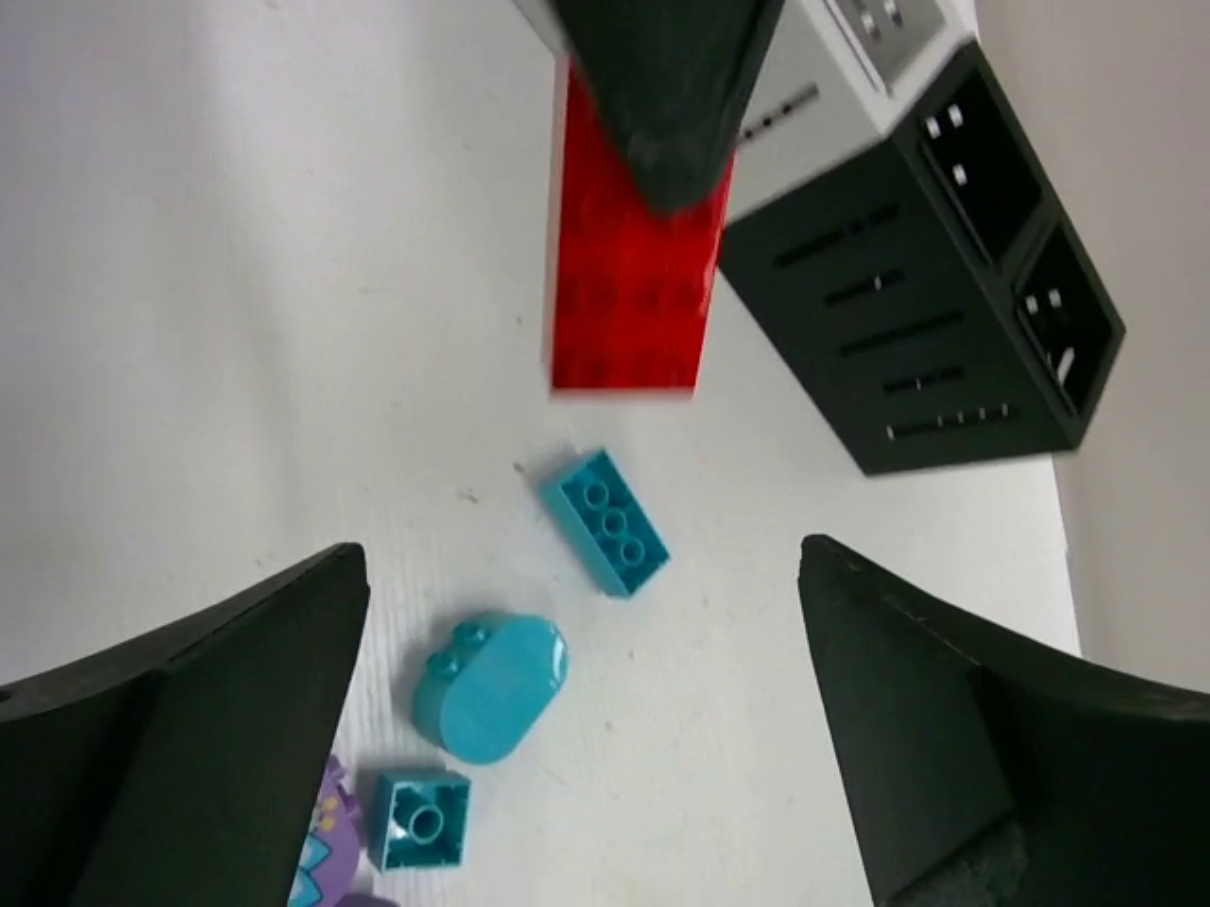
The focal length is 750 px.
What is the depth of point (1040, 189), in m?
0.383
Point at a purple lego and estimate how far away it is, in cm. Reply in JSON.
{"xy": [329, 855], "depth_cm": 25.1}
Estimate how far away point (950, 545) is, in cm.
52.0
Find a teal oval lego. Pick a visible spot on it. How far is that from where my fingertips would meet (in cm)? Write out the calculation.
Where the fingertips would meet: at (582, 555), depth ~ 14.9 cm
Teal oval lego: at (488, 684), depth ~ 29.0 cm
Forward = object depth - fingertip depth = 29.0 - 14.9 = 14.1 cm
Right of the fingertips ~ -4.2 cm
Down from the fingertips ~ 6.9 cm
Total distance = sqrt(forward**2 + right**2 + down**2) = sqrt(14.1**2 + (-4.2)**2 + 6.9**2) = 16.2 cm
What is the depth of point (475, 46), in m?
0.359
